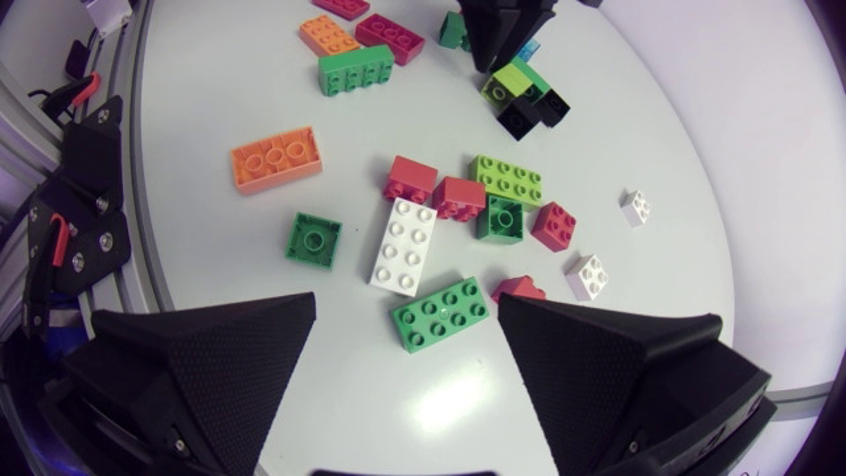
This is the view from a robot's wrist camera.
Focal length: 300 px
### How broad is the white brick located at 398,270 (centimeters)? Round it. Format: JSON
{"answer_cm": 3}

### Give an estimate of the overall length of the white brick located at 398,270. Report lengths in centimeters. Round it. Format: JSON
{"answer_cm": 6}

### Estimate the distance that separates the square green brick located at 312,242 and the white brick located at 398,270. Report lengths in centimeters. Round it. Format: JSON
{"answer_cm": 6}

